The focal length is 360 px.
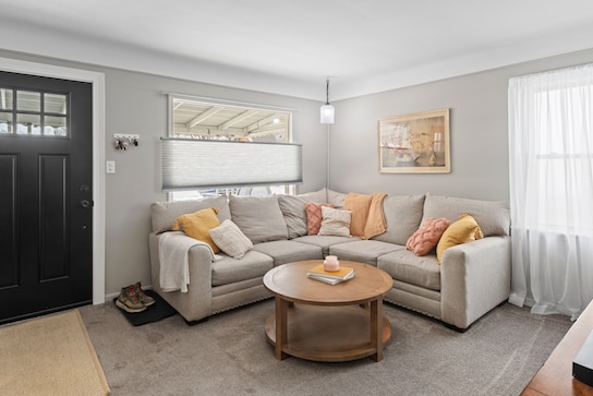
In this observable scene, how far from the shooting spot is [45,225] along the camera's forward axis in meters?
3.18

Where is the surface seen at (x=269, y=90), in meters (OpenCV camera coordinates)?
(-0.33, -1.37, 4.57)

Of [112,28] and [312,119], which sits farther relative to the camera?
[312,119]

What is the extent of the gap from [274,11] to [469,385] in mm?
2808

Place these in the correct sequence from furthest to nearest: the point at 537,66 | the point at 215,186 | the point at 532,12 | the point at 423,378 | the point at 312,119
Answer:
the point at 312,119
the point at 215,186
the point at 537,66
the point at 532,12
the point at 423,378

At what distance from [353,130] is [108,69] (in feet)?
9.84

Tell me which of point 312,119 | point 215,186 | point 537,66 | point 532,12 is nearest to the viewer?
point 532,12

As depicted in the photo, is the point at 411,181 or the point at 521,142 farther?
the point at 411,181

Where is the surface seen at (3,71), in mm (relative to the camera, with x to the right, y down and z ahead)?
(-2373, -1024, 2979)

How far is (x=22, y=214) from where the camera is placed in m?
3.07

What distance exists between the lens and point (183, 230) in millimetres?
3449

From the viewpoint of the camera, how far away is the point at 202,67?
396 cm

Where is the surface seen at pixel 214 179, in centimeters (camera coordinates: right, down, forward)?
(-95, -21, 419)

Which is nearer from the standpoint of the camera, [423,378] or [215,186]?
[423,378]

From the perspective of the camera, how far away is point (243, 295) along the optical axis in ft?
10.5

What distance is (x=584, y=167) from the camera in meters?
2.94

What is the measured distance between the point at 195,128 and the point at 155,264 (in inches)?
67.8

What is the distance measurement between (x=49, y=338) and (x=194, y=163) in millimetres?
2088

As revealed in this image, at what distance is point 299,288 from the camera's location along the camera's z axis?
8.04ft

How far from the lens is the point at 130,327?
290cm

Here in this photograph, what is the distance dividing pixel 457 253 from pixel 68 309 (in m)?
3.41

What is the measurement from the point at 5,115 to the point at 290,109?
3.00 m

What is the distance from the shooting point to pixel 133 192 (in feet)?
11.9
